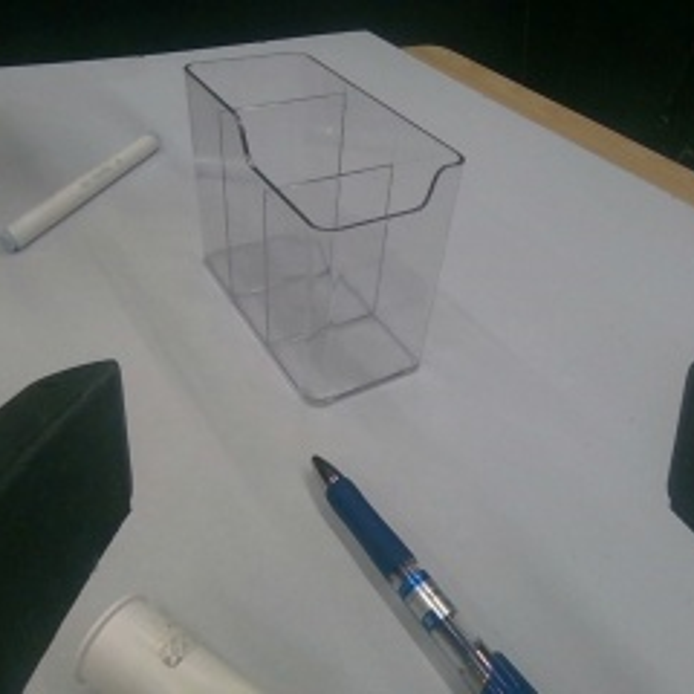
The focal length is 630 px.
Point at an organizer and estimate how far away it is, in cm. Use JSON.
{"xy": [360, 195], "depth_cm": 25.6}
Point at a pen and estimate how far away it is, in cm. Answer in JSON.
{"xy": [368, 524], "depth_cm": 21.4}
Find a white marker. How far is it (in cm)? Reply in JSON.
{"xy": [33, 224], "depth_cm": 34.0}
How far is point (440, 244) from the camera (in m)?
0.24
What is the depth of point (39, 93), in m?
0.50
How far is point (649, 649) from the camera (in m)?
0.20
